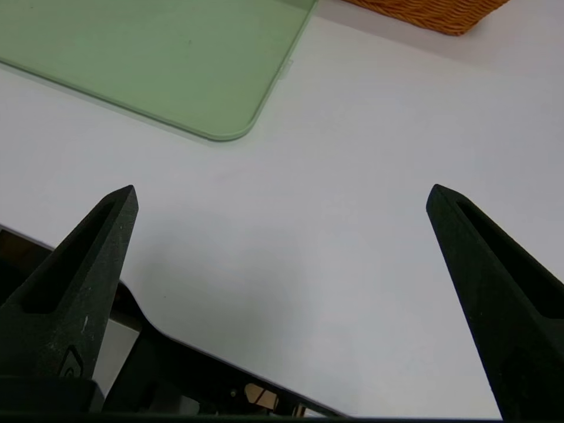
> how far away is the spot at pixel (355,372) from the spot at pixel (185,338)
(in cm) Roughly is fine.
Around 12 centimetres.
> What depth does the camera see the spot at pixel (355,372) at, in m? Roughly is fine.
Its depth is about 0.28 metres.
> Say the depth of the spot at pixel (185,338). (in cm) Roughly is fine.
Roughly 27 centimetres.
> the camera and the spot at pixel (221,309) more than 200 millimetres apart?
yes
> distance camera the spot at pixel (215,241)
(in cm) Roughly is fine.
Roughly 30 centimetres from the viewpoint.
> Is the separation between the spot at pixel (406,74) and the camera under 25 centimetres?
no
